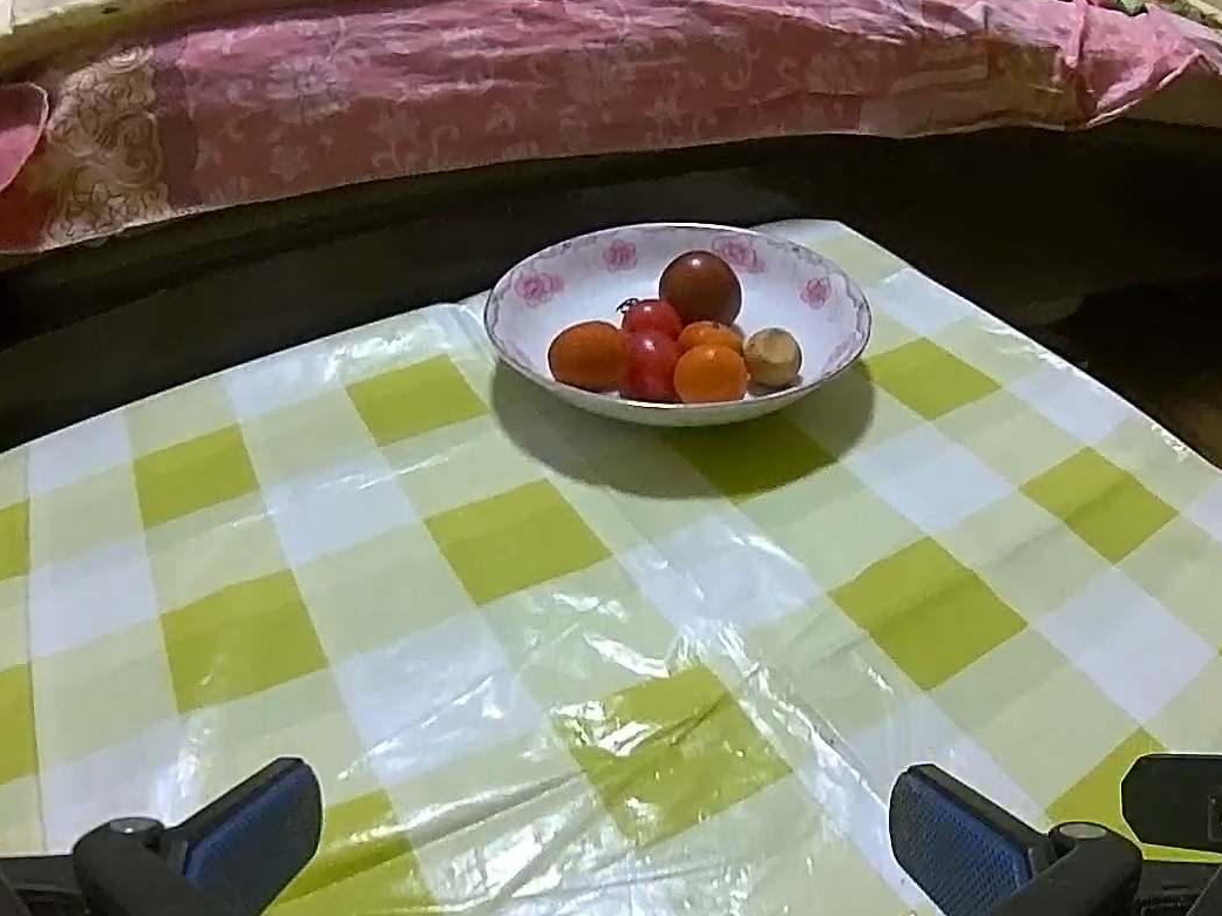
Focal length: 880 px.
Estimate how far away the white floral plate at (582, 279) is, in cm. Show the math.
True size ≈ 18.2 cm
Edge pixels: (486, 324), (870, 324)
Apparent size = 870 - 486 = 384 px
Depth = focal length * true size / apparent size = 880 * 18.2 / 384 = 41.7 cm
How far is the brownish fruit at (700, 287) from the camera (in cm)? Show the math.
True size ≈ 4.0 cm
Edge pixels: (659, 287), (740, 287)
Apparent size = 740 - 659 = 81 px
Depth = focal length * true size / apparent size = 880 * 4.0 / 81 = 43.5 cm
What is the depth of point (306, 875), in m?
0.23
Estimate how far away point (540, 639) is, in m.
0.30
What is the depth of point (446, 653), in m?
0.29
